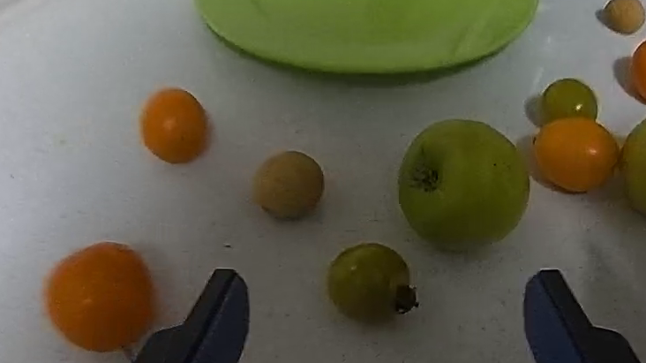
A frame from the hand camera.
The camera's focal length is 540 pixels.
Which would survive longer if the image were gradually cropped from the left: the green apple or the orange seen at (99, 296)?
the green apple
Sweeping the brown round fruit seen at (289, 185) farther from the green apple: fingers go on which side of the brown round fruit seen at (289, 185), left or right, in the camera view?
right
Someone meant to say 'the right one' of the brown round fruit seen at (289, 185) and the orange seen at (99, 296), as the camera sees them, but said 'the left one' by mistake. Which did they intend, the orange seen at (99, 296) or the brown round fruit seen at (289, 185)?
the brown round fruit
